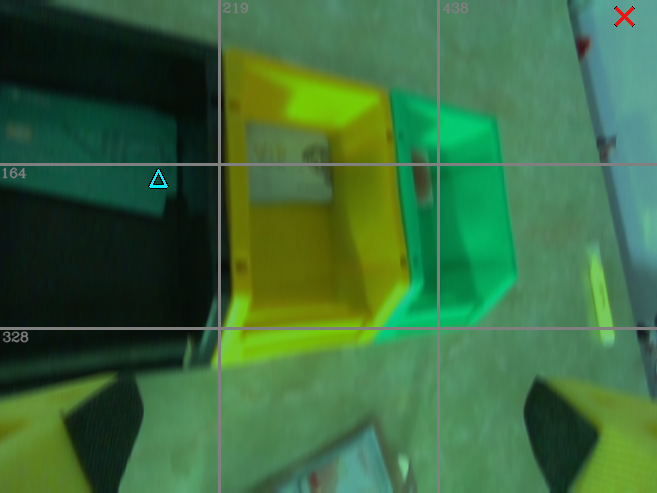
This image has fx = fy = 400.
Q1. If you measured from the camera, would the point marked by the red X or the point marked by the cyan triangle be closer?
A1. point marked by the cyan triangle

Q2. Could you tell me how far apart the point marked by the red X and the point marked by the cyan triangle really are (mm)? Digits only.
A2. 738

